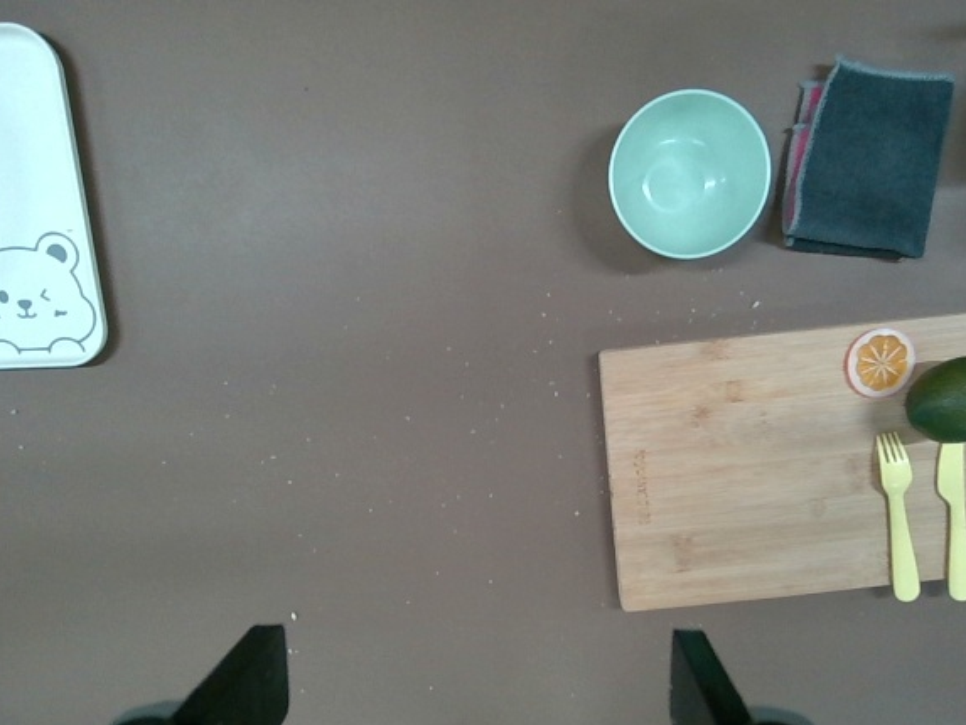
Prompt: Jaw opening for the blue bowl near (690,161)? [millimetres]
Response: 118 millimetres

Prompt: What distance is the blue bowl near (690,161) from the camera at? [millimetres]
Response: 509 millimetres

